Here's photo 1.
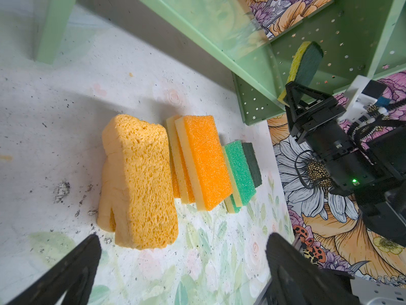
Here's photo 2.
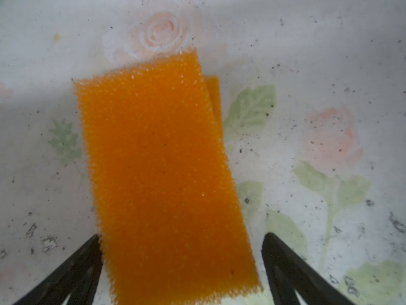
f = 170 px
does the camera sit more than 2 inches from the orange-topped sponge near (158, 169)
Yes

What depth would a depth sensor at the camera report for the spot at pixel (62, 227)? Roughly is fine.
4 inches

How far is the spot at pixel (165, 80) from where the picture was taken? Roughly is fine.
3 inches

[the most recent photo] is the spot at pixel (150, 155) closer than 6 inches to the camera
Yes

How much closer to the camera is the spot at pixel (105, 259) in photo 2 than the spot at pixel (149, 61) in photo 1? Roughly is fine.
8 inches

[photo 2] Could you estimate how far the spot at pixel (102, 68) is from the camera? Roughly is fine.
5 inches

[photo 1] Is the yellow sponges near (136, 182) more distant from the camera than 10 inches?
No

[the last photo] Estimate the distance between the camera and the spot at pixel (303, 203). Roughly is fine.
5 inches

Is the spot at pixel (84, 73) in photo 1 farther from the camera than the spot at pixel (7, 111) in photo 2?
Yes

